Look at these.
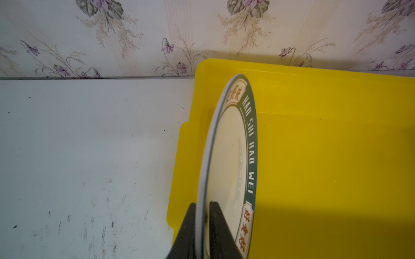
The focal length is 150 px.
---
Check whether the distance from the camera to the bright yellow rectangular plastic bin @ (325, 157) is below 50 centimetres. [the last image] Yes.
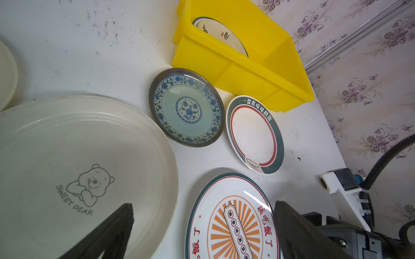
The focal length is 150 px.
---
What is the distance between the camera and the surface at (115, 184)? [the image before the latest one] About 22.2 centimetres.
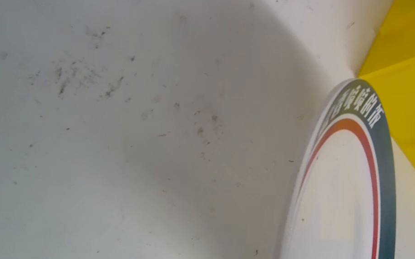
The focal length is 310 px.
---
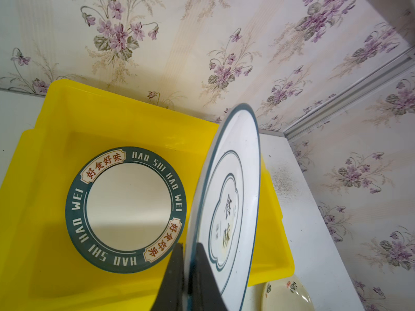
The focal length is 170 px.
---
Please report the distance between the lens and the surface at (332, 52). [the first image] About 27.7 centimetres.
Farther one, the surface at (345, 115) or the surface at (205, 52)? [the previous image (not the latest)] The surface at (205, 52).
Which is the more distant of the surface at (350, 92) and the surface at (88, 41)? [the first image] The surface at (88, 41).
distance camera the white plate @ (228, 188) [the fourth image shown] About 15.0 centimetres.
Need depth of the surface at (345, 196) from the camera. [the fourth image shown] About 62.1 centimetres.
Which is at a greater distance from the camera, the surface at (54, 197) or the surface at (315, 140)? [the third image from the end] The surface at (315, 140).
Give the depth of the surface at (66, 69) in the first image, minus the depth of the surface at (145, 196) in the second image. 9.2 centimetres.
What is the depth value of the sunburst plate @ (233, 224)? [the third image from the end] About 23.8 centimetres.
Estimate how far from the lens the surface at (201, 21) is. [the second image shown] About 35.9 centimetres.
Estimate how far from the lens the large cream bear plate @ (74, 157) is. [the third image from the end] About 17.0 centimetres.
